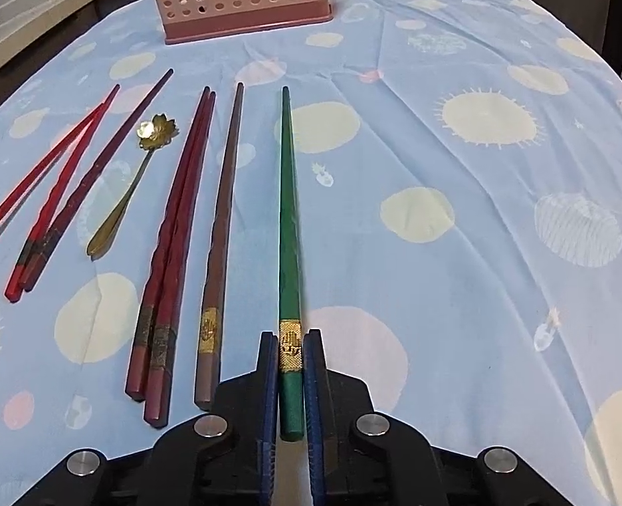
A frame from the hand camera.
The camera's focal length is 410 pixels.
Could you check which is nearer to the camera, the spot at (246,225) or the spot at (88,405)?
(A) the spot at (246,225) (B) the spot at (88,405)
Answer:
B
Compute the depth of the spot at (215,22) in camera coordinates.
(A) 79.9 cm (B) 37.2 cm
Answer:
B
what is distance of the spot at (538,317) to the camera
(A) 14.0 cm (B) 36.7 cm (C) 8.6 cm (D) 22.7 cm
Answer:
A
